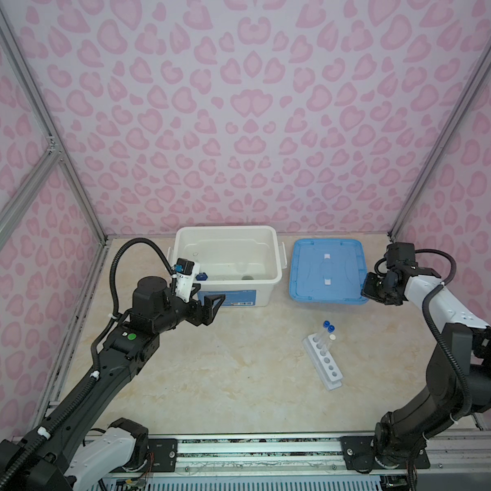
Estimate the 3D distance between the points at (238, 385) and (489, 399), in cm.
56.1
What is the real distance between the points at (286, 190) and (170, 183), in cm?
41.9
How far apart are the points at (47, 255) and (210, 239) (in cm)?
50.5
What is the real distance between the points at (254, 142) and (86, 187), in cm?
60.9
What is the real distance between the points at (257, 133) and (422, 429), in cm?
85.3
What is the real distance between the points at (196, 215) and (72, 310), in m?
0.556
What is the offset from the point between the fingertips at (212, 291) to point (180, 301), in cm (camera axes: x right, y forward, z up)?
-6.4, -9.4, -1.2
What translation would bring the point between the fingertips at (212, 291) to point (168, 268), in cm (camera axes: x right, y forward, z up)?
-8.4, -12.2, 6.1
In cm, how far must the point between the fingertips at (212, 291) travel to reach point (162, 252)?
18.9
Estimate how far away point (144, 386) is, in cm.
86.1
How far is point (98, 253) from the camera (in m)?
1.236
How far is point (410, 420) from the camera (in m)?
0.602
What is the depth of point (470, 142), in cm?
87.6
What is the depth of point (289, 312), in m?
1.007
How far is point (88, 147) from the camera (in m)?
0.975
